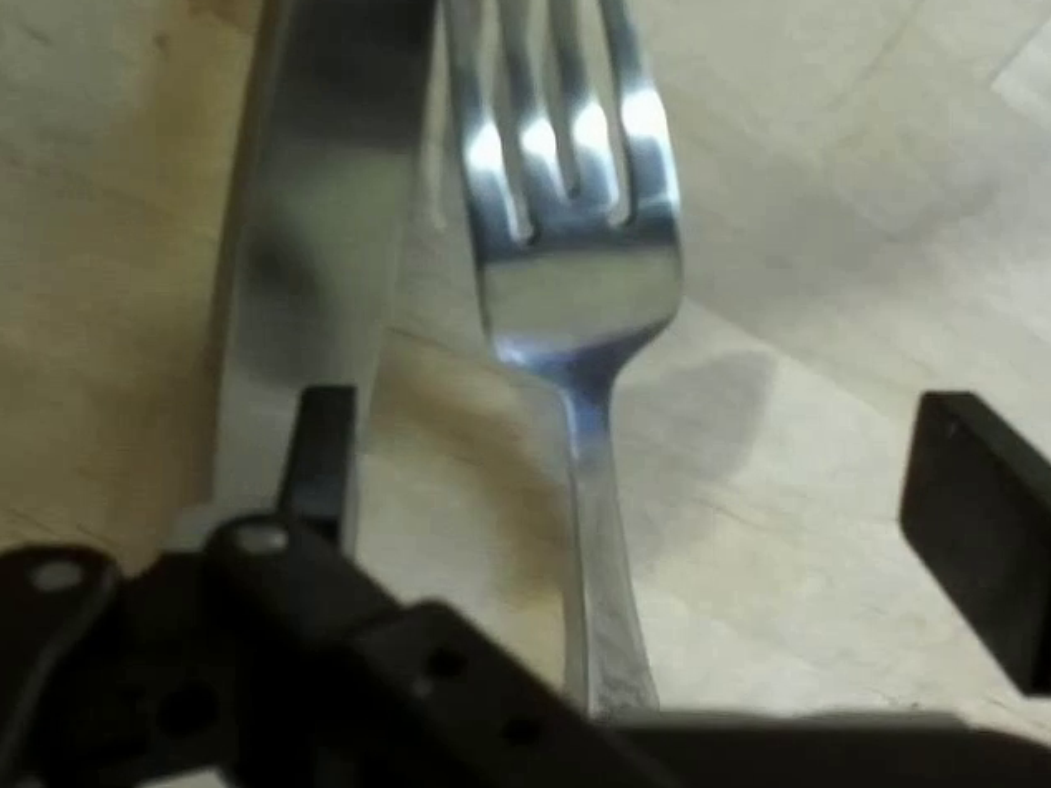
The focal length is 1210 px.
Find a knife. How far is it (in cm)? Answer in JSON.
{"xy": [327, 158], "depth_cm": 15.7}
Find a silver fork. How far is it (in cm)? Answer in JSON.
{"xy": [579, 284], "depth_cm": 15.8}
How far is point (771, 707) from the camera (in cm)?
22.6
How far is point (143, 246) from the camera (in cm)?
16.4
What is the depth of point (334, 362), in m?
0.173
